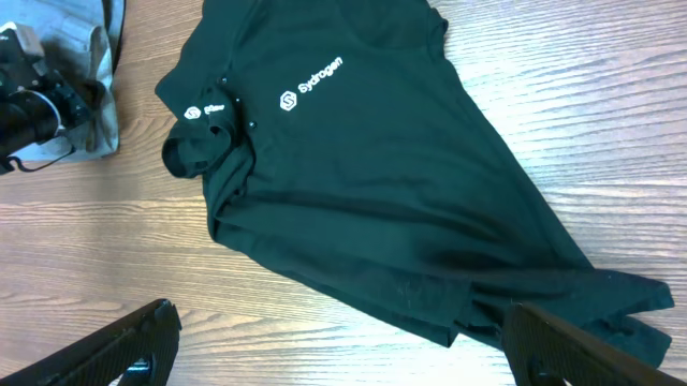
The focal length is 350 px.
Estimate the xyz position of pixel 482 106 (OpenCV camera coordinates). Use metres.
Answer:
(0.151, -0.090, 0.369)

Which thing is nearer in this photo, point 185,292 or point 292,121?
point 292,121

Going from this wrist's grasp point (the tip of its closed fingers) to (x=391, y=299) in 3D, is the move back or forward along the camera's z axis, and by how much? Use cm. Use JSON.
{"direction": "forward", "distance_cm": 29.0}

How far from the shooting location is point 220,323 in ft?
1.58

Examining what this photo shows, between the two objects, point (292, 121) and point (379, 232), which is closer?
point (379, 232)

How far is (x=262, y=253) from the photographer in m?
0.44

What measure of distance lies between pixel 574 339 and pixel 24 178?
822 millimetres

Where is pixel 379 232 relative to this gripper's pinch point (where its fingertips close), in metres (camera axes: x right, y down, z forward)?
(0.045, 0.011, 0.302)

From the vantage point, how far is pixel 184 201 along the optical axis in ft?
1.64

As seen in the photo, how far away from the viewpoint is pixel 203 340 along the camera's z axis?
1.612 feet

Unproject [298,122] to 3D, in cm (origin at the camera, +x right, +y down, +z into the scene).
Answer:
(-5.2, -8.6, 43.5)

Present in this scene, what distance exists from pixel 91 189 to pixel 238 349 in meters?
0.35

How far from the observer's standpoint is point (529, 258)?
352 millimetres

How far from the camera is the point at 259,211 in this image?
43.2 cm

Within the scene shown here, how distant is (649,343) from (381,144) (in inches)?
12.38

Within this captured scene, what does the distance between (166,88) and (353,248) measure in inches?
13.62

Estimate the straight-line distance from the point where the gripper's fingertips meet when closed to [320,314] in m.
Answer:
0.36

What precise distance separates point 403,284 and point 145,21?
20.76 inches

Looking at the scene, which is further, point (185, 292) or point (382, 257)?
point (185, 292)

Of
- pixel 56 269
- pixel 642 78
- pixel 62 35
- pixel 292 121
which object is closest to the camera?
pixel 642 78

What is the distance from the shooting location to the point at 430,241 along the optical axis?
0.38 m

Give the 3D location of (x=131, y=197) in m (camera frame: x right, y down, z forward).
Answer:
(-0.321, 0.010, 0.532)

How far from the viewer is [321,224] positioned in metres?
0.41

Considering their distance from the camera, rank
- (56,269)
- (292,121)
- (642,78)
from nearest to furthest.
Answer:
(642,78) < (292,121) < (56,269)

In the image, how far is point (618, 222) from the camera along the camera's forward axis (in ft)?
1.08

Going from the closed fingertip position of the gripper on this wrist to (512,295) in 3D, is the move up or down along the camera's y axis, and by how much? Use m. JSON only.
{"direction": "down", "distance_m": 0.071}

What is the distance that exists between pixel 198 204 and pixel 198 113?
0.425 ft
